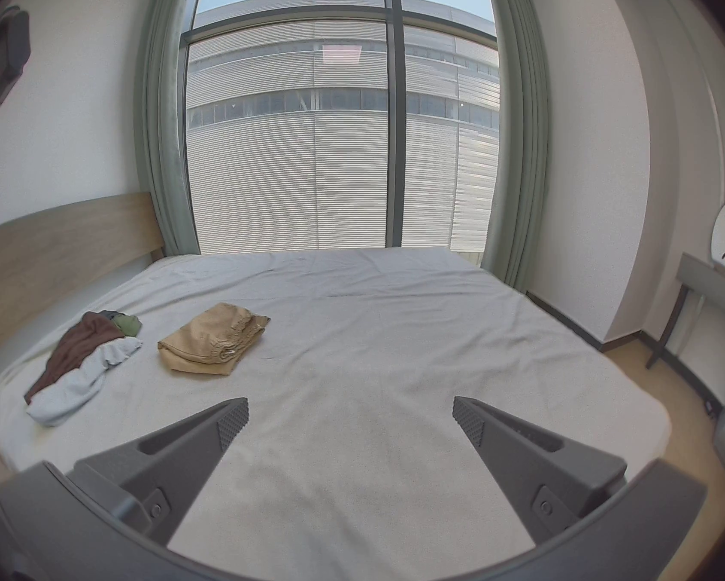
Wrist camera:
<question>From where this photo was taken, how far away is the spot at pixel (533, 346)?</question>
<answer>50.9 cm</answer>
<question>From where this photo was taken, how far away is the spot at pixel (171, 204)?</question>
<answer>106.5 cm</answer>
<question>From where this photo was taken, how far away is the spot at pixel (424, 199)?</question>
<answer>137.5 cm</answer>
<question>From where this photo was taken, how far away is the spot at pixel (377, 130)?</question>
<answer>124.5 cm</answer>
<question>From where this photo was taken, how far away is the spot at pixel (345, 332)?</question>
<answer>57.6 cm</answer>
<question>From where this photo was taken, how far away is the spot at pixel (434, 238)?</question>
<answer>148.7 cm</answer>
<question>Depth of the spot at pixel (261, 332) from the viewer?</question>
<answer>52.3 cm</answer>
